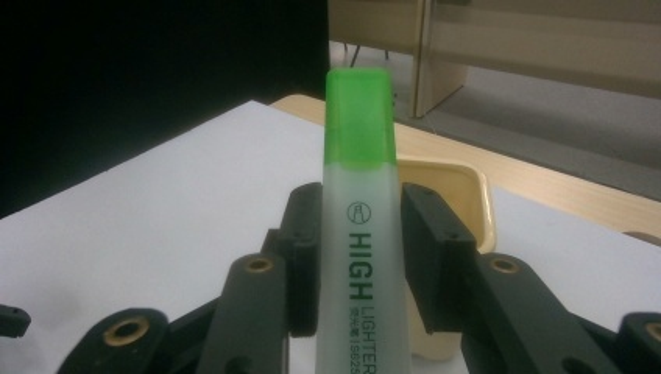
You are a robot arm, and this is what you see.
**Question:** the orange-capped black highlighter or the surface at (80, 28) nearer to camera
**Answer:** This image doesn't seem to have an orange-capped black highlighter in it.

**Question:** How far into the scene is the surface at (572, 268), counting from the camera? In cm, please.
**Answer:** 28.1 centimeters

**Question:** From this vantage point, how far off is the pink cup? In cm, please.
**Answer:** I don't see a pink cup.

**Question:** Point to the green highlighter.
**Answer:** (359, 234)

